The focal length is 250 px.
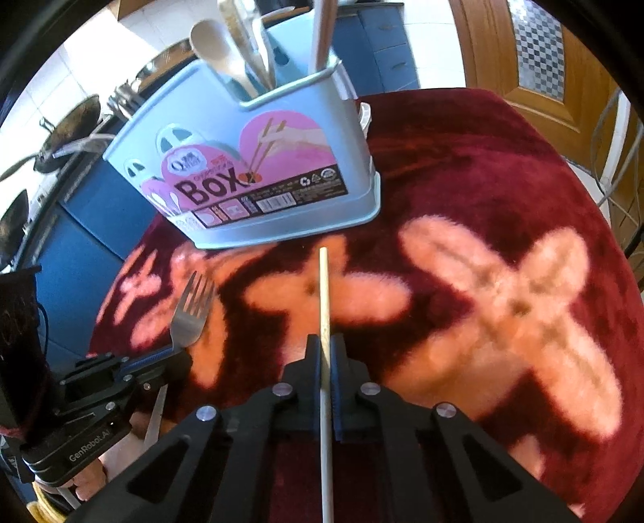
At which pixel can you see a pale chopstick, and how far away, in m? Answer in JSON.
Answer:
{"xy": [324, 294], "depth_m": 0.136}

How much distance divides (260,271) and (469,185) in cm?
16.9

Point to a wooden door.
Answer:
(543, 52)

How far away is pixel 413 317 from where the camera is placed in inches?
4.62

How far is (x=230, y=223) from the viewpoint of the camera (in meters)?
0.183

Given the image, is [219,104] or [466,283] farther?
[466,283]

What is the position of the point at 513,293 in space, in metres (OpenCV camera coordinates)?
(0.103, 0.007, 0.104)

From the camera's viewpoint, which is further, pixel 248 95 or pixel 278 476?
pixel 248 95

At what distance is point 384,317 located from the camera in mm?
123

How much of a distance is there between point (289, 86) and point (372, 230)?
10.5 cm

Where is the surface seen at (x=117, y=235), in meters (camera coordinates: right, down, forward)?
(-0.545, -0.119, 0.480)

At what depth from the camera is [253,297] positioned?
161 mm

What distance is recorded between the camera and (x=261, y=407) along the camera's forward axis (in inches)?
2.73

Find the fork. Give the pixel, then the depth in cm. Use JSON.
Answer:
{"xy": [193, 314], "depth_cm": 15.6}

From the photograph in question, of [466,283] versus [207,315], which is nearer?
[466,283]

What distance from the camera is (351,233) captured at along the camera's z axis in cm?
16.7

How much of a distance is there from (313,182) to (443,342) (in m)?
0.115

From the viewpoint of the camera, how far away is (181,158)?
0.124m

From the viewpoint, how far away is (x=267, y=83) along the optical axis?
0.388 feet

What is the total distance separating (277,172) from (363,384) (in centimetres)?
12.2
